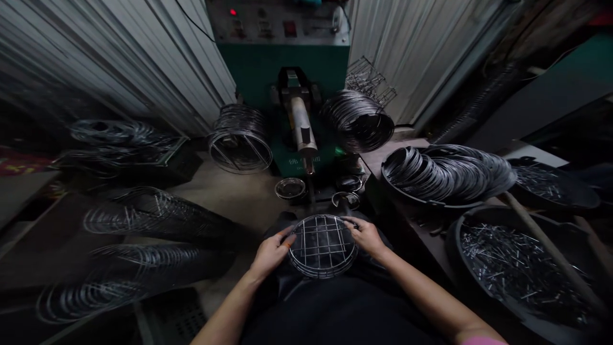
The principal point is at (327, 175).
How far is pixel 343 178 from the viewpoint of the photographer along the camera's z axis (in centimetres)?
109.2

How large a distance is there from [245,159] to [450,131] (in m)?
1.806

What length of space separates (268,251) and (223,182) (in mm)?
1129

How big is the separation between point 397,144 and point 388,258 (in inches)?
29.90

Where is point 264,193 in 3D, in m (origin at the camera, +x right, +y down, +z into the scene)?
(-0.475, 0.177, 1.147)

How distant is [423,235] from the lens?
52.5 centimetres

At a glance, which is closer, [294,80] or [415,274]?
[415,274]

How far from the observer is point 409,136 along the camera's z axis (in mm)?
1658

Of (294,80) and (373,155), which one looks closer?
(294,80)

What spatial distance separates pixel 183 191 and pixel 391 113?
1945mm

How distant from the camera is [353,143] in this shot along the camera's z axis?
0.554 meters

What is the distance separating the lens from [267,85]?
0.469 m

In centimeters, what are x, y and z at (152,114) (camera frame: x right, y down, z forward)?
(-117.8, -54.0, 101.9)

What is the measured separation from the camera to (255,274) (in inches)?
10.82

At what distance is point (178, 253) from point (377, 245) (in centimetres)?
68.3

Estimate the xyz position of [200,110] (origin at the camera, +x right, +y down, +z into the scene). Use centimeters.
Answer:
(-85.1, -57.8, 101.8)

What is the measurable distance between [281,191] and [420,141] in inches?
36.91

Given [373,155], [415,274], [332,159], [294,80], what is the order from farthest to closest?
[332,159] → [373,155] → [294,80] → [415,274]

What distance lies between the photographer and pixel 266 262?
0.954 ft

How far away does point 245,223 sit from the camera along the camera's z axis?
1004 mm

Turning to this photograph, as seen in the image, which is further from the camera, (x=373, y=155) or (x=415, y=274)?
(x=373, y=155)

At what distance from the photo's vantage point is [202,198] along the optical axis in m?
1.099

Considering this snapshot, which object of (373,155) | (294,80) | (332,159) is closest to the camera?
(294,80)
